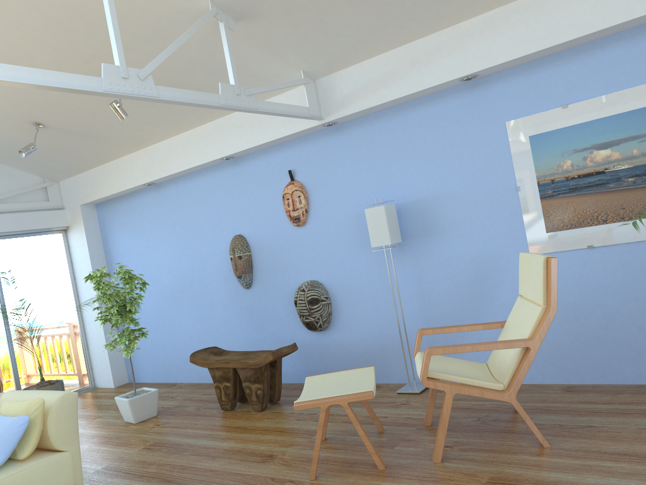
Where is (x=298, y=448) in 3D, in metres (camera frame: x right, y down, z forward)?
(-0.16, 1.31, 3.58)

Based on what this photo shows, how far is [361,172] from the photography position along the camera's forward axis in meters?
4.59

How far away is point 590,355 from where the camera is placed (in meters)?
3.73

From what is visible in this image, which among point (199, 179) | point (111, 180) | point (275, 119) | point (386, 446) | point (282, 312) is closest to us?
point (386, 446)

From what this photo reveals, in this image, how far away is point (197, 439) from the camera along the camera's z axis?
4120 millimetres

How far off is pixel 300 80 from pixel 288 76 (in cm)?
18

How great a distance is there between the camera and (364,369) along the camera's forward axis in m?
3.55

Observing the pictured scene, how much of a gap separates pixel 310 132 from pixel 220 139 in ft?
3.02

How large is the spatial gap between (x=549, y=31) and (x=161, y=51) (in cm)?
273

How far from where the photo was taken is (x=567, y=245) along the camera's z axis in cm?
373

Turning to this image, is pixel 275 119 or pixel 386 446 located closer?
pixel 386 446

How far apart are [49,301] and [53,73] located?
181 inches

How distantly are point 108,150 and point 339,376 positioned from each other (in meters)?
3.82

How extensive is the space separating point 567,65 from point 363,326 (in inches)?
98.1

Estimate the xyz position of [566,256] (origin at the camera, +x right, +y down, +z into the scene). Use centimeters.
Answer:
(163, 9, 375)

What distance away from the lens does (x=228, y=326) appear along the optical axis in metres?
5.69

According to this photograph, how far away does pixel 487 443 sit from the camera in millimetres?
3120

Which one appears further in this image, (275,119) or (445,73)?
(275,119)

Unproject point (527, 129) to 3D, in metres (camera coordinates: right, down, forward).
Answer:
(1.39, -0.76, 3.80)

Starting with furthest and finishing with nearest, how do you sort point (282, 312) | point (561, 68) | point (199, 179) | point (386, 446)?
point (199, 179)
point (282, 312)
point (561, 68)
point (386, 446)

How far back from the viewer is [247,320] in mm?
5522

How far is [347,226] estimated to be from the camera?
4723 mm

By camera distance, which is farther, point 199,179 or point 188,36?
point 199,179
